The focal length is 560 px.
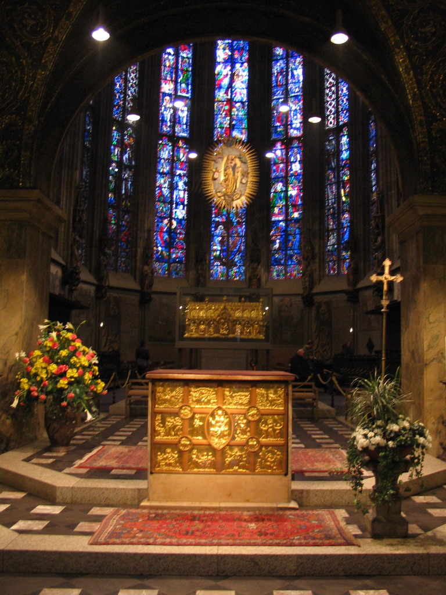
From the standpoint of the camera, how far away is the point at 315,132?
2312 cm

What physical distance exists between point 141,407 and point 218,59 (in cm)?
1814

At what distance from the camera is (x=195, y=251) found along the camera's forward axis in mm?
23562

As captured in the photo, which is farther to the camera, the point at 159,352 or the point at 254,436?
the point at 159,352

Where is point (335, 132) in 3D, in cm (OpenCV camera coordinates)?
(450, -659, 2250)

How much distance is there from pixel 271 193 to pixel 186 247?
432 centimetres

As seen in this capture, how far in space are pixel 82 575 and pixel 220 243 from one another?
20.3 meters

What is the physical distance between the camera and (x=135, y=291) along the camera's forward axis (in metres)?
22.2

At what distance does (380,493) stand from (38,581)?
2.66m

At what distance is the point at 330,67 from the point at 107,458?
764 centimetres

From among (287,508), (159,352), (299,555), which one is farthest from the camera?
(159,352)

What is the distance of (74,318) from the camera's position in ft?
60.4

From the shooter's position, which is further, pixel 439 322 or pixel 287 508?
pixel 439 322

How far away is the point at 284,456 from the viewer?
539cm

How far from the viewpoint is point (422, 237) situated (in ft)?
27.1

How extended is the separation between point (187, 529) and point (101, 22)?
23.9ft

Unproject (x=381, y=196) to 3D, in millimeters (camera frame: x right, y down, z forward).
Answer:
(5262, -3351, 18688)

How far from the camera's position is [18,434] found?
8.05 meters

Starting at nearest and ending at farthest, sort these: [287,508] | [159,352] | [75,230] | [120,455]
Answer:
1. [287,508]
2. [120,455]
3. [75,230]
4. [159,352]

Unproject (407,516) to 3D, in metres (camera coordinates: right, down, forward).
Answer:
(1.73, 2.05, 5.24)

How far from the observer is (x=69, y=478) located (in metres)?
5.91

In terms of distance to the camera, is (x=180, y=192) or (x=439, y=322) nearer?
(x=439, y=322)

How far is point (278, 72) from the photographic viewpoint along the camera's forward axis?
24312 mm
